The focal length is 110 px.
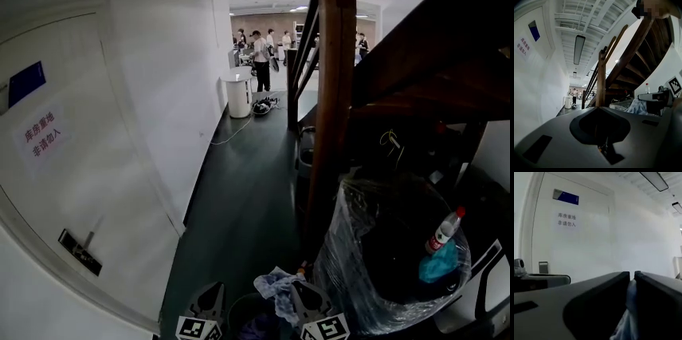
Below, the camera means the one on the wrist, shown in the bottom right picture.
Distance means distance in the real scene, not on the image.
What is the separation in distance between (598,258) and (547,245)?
0.564 meters

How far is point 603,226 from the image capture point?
131.9 centimetres

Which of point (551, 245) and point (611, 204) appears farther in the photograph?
point (611, 204)

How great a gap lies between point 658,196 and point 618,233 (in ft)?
6.431

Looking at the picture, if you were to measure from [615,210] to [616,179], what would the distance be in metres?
0.621

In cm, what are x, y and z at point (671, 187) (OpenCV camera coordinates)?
(171.0, -156.6, 172.1)

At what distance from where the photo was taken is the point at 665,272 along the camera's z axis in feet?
7.838

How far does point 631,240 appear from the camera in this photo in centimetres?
165.0

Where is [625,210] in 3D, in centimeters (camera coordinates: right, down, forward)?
(43.6, -74.9, 159.7)

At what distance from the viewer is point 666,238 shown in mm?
2661

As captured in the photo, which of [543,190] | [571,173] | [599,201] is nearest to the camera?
[543,190]

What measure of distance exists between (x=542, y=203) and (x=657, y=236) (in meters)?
2.418

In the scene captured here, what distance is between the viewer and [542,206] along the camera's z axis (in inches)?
35.82

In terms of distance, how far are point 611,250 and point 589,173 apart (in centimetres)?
108.0

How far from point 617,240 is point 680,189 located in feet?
7.396

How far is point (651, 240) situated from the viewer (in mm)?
2050

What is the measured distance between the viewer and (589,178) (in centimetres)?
118.2

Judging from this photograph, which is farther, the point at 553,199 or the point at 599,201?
the point at 599,201

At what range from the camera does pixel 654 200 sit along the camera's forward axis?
2.385 meters

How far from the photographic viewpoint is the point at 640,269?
1.733m

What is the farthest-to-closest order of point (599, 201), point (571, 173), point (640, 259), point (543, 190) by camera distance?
point (640, 259) > point (599, 201) > point (571, 173) > point (543, 190)

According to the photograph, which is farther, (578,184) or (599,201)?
(599,201)

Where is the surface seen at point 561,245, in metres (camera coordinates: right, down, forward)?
(-0.345, -0.090, 1.032)
